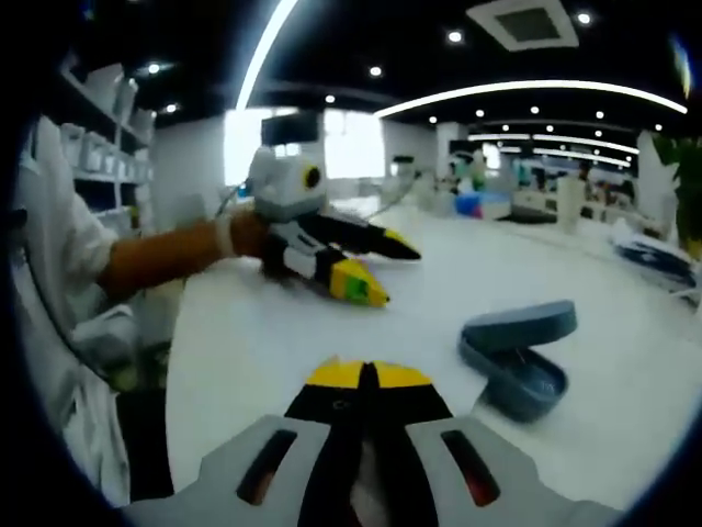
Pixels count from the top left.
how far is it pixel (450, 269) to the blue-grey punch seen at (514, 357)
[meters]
0.164 meters.
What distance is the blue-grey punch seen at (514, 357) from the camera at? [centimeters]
9.3 centimeters.
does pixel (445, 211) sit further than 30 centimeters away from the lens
Yes.
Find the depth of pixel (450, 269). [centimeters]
25.2 centimeters.
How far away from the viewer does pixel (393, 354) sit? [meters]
0.133 meters.
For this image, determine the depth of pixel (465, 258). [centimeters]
28.4 centimeters.
